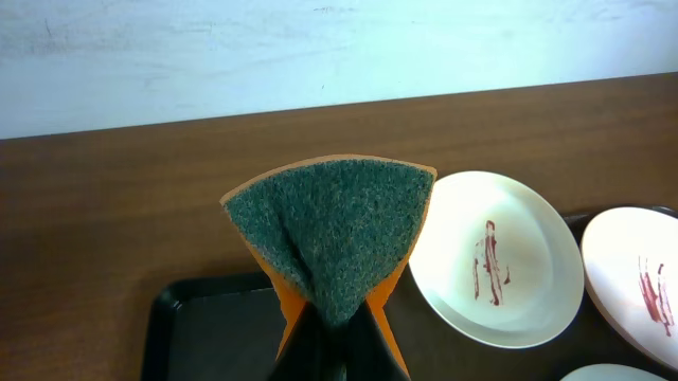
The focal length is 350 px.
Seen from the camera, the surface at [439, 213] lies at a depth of 15.1 inches.
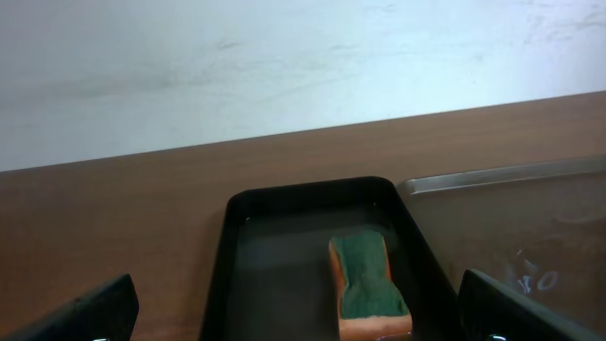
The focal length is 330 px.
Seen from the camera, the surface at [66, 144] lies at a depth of 23.2 inches.
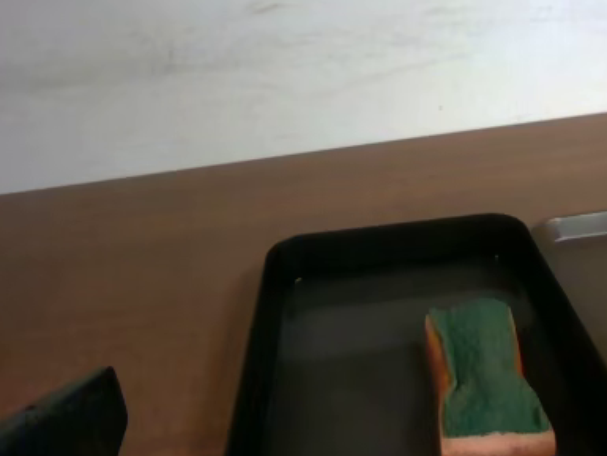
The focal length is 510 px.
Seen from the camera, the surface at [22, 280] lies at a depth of 19.3 inches.
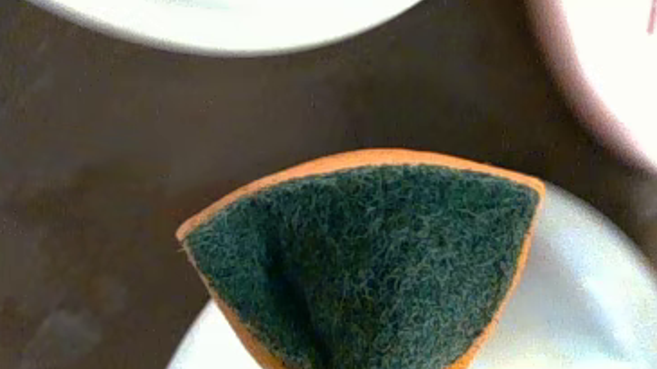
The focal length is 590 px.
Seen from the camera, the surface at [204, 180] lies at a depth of 6.4 inches.
